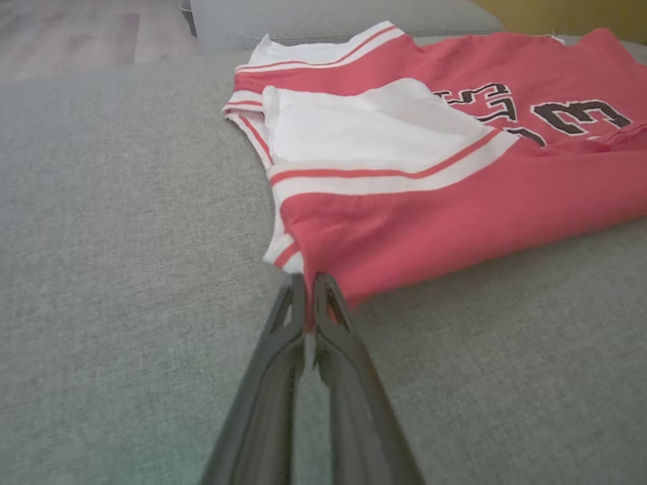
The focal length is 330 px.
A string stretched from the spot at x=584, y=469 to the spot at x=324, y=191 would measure 13.2cm.
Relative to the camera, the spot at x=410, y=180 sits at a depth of 14.6cm.
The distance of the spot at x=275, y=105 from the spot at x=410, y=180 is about 10.7cm.
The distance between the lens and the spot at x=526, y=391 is 12.2cm.
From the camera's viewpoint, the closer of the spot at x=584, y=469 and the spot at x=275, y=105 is the spot at x=584, y=469.
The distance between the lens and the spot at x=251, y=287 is 13.7cm.
